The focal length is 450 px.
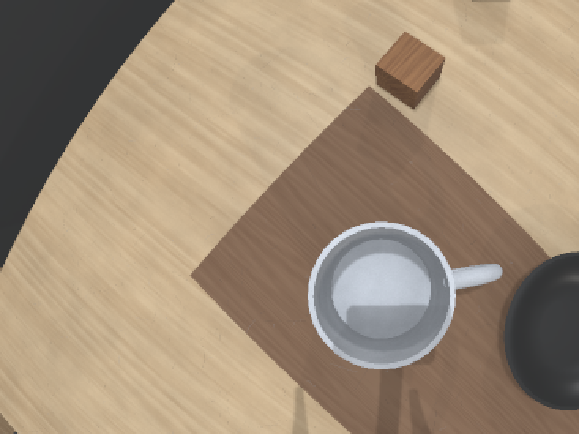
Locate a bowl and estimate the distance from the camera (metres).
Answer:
(573, 330), 0.282 metres

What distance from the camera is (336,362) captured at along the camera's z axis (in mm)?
318

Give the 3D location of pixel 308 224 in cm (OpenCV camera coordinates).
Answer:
(1.4, 0.6, 33.4)

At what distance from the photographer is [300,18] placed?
1.171 ft

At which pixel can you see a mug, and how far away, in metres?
(387, 294), 0.313 metres

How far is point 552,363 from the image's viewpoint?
11.09 inches

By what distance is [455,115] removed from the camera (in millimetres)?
323

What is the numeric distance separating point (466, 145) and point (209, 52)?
0.731 ft

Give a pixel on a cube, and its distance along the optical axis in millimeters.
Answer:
[409,70], 298 millimeters

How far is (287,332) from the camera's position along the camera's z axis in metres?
0.328

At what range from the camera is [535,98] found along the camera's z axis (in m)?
0.312

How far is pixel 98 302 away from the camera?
0.363 meters

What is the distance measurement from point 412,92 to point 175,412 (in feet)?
1.001

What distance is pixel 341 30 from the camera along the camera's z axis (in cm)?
34.9

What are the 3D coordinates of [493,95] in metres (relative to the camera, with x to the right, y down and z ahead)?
(0.153, -0.098, 0.319)

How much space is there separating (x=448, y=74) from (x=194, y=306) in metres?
0.267
